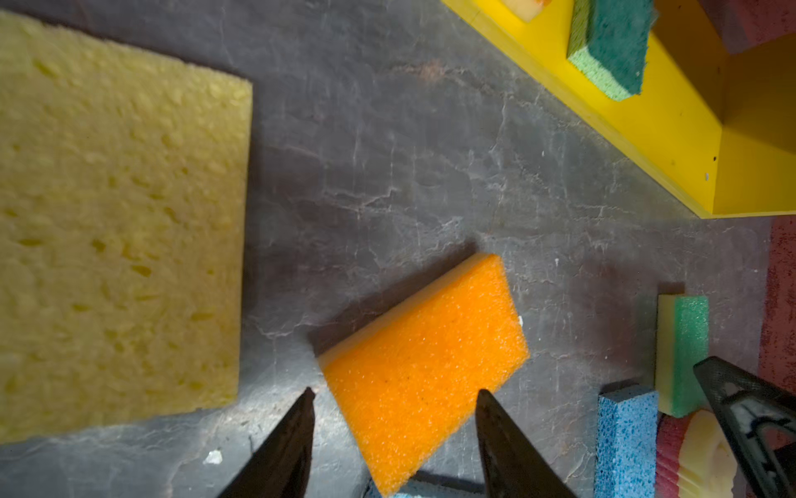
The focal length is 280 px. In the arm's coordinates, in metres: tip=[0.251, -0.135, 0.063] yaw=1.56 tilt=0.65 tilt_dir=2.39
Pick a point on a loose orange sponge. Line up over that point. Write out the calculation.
Loose orange sponge: at (424, 366)
Spot straight below the gripper: (353, 366)
Error right in the image ~ 0.038 m
Error up in the image ~ -0.007 m
Image right, in the arm's axes = (cos(yaw), sin(yaw)) = (cos(1.56), sin(1.56)) = (0.011, 1.000)
Image up, in the arm's axes = (-sin(yaw), cos(yaw)) = (-1.000, 0.011)
Move = error right * image right + error up * image up = 0.038 * (0.011, 1.000) + (-0.007) * (-1.000, 0.011) = (0.007, 0.038) m
New position = tip + move = (0.251, -0.135) + (0.007, 0.038) = (0.258, -0.097) m
Distance to move = sqrt(0.007**2 + 0.038**2) = 0.039 m
Lined up before moving (within 0.02 m)? 0.039 >= 0.02, so no
